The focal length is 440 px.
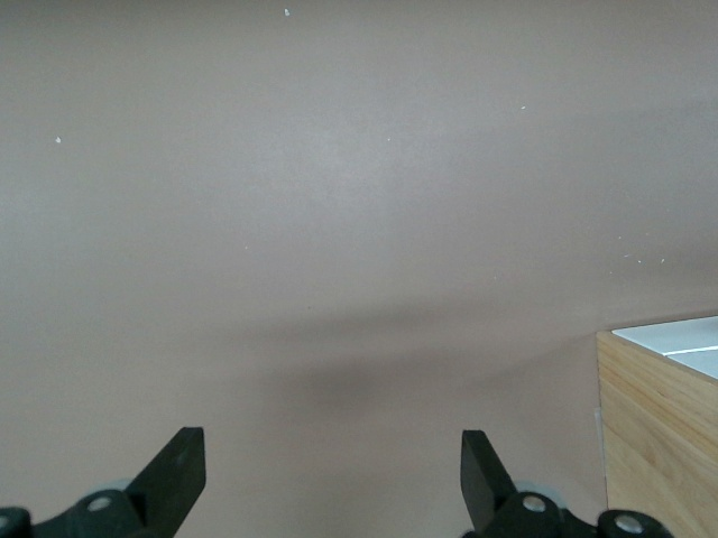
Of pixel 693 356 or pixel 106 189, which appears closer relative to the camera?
pixel 693 356

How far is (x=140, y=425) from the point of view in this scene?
0.577 meters

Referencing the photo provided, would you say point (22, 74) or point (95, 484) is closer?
point (22, 74)

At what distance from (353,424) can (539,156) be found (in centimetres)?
41.8

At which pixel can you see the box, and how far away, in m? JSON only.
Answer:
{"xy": [661, 421], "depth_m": 0.455}

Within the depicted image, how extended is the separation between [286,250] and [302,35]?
0.857ft

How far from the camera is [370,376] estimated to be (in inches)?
22.49

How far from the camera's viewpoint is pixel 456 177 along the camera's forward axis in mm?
540

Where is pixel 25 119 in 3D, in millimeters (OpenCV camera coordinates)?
(-416, -191, 532)

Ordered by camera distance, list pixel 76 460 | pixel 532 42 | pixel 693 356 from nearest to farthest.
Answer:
pixel 693 356 < pixel 532 42 < pixel 76 460

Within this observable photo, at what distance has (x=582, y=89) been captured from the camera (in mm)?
525

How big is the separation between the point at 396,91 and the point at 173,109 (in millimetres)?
274

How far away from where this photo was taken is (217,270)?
1.814 feet

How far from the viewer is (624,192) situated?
0.544 meters

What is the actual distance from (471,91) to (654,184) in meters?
0.260

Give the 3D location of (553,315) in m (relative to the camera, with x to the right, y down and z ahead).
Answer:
(0.249, 0.054, 0.565)

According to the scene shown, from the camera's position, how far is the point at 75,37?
521 mm

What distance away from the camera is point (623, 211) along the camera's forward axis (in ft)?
1.796
